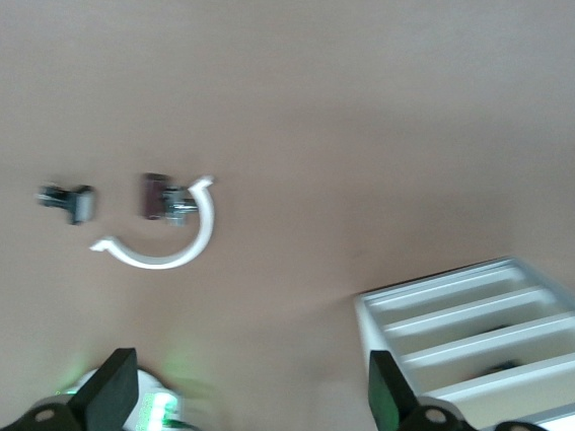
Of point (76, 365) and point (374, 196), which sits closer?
point (374, 196)

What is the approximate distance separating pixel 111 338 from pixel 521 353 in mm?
638

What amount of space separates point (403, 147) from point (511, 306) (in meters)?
0.30

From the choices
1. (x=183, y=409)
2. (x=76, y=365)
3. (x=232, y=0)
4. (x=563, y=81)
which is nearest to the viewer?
(x=232, y=0)

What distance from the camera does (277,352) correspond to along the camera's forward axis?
0.70 metres

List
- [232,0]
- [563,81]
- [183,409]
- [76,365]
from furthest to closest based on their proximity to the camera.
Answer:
[183,409]
[76,365]
[563,81]
[232,0]

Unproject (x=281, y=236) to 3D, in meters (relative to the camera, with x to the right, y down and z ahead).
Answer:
(-0.010, 0.033, 0.613)

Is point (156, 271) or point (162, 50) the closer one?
point (162, 50)

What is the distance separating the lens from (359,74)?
532 millimetres

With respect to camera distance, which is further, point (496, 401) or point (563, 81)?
point (563, 81)

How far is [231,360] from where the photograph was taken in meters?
0.70

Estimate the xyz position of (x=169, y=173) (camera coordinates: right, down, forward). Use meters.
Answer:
(-0.166, -0.059, 0.552)

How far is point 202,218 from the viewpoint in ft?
1.91

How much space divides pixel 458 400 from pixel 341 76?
1.431 ft

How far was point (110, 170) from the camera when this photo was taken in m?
0.54

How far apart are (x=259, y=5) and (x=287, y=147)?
182mm

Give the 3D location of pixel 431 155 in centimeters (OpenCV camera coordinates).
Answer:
(21.5, -8.9, 59.2)

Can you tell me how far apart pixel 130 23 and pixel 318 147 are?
28.6 cm

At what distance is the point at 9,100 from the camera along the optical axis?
19.20 inches

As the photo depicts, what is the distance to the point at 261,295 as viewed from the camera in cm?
65.1

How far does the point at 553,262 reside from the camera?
70.4 centimetres

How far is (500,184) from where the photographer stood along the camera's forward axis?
62.7cm

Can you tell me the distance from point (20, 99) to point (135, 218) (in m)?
0.21
